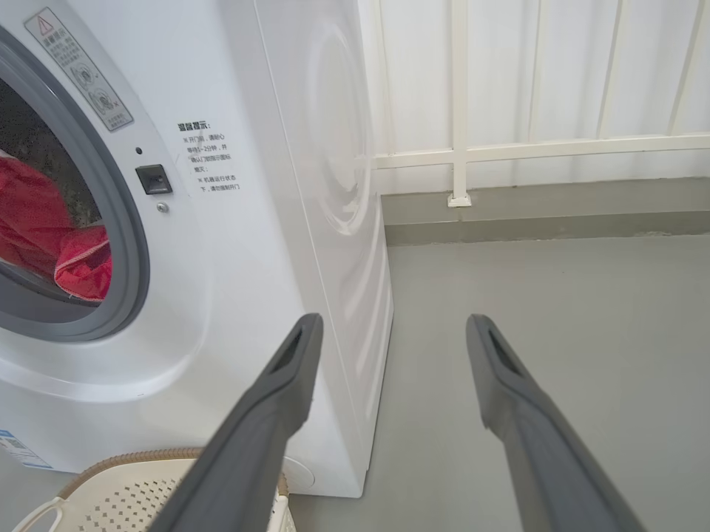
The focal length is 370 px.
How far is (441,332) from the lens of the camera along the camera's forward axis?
79.3cm

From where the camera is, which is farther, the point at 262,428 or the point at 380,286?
the point at 380,286

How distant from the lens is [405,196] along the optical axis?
53.18 inches

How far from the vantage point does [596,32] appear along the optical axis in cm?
102.2

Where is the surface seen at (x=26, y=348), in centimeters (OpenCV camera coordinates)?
(-40.1, 10.1, 45.1)

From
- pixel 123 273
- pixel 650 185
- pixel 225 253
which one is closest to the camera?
pixel 225 253

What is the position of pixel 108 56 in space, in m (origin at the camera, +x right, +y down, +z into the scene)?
(-0.152, -0.129, 0.239)

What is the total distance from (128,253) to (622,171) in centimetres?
144.7

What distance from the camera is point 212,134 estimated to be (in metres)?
0.250

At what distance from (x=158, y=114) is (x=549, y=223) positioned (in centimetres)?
106.2

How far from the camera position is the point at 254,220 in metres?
0.277

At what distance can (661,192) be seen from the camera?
3.515 feet

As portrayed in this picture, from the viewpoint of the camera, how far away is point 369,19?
3.663 ft

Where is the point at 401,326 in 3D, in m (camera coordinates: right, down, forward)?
(0.108, 0.141, 0.832)

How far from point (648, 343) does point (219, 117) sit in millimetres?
827

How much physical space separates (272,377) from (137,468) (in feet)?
1.736

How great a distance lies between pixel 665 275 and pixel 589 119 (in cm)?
56.6

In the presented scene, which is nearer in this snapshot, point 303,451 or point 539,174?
point 303,451

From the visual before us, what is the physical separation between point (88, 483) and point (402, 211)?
104.1 cm

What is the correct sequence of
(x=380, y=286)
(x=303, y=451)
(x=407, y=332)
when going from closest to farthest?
(x=303, y=451)
(x=380, y=286)
(x=407, y=332)

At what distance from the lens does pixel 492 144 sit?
122.2cm

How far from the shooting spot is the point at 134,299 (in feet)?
1.214

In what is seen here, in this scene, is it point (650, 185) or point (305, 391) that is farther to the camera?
point (650, 185)
